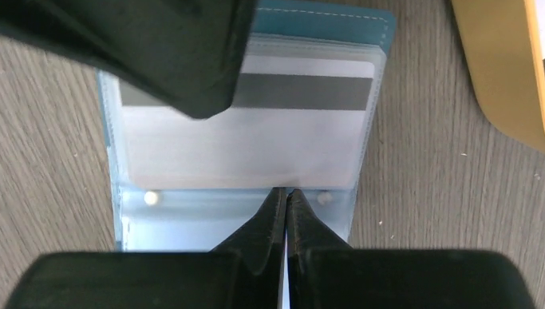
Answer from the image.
What's the depth of the spot at (67, 152) in this frame? Measure in m. A rough figure will do. Just the number.
=> 0.14
So how far is the spot at (291, 115) from the spot at (456, 144)? Measure in m. A rough figure will do. Just the number.
=> 0.08
Checking: how far is the spot at (396, 85) from my camera right now? Measure in m. A rough figure will do. Just the number.
=> 0.14
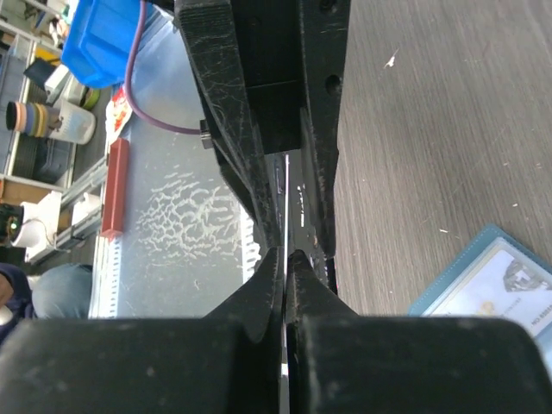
What's the depth of the spot at (251, 101) in this frame? Measure in m. A rough figure will do. Just the number.
=> 0.20
So how far is the spot at (251, 101) from the spot at (127, 180)? Measure in m. A rough figure will do. Just the number.
=> 0.64
Checking: how far is the spot at (78, 279) from my camera right now? Measure in m. A rough figure will do. Just the number.
=> 0.81
